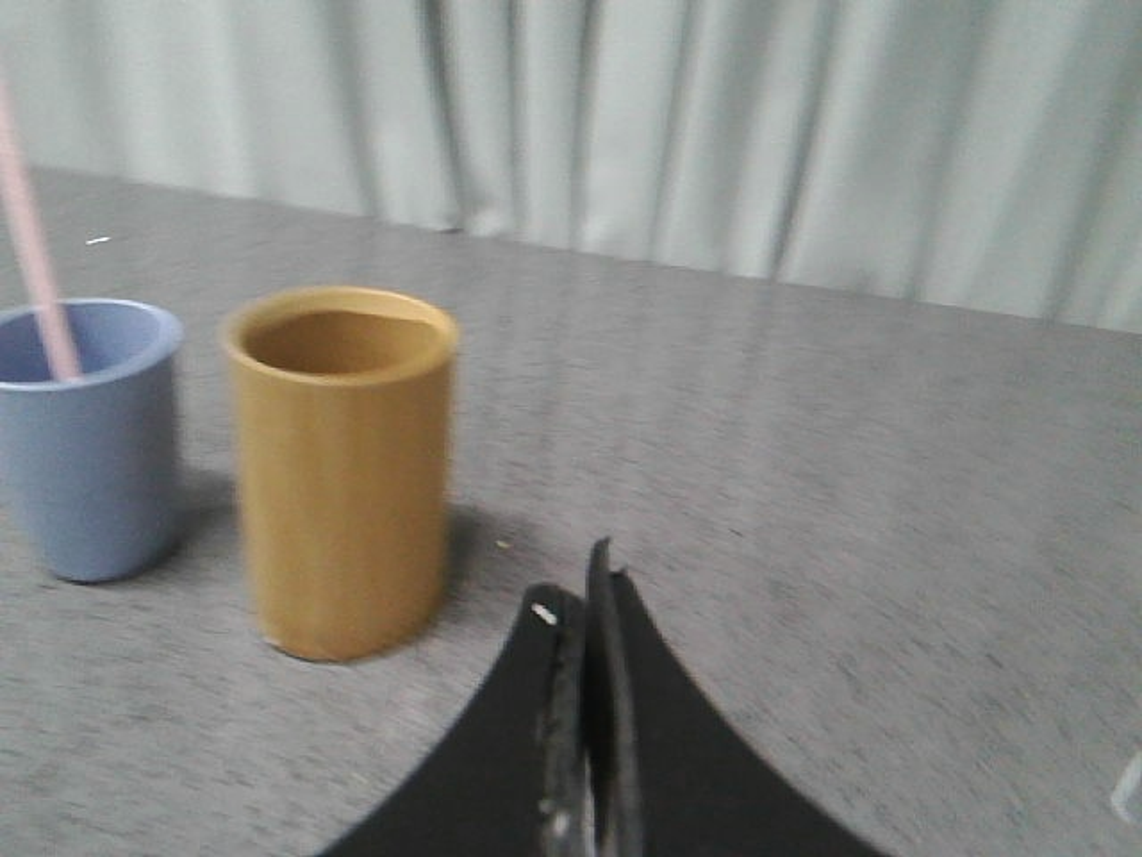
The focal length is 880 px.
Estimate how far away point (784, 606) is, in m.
0.402
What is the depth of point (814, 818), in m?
0.065
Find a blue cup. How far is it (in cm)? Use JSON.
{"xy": [90, 445], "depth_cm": 33.7}
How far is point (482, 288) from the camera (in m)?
0.691
